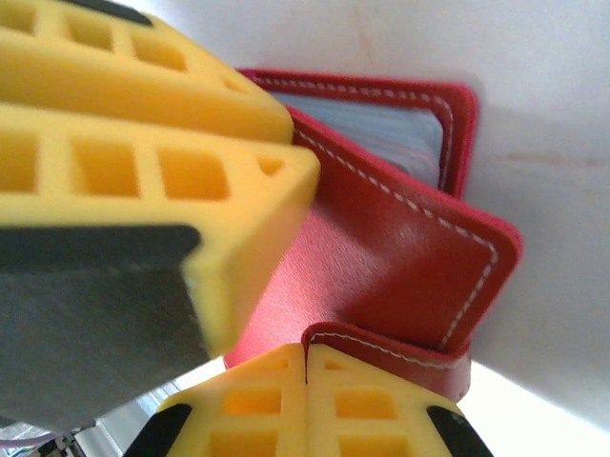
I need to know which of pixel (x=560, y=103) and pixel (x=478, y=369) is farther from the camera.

pixel (x=478, y=369)

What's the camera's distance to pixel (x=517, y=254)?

approx. 5.8 cm

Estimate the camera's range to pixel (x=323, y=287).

approx. 9.3 cm

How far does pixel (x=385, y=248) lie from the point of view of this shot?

approx. 7.5 cm

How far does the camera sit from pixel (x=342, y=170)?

approx. 7.5 cm

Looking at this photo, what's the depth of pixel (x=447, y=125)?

approx. 7.1 cm

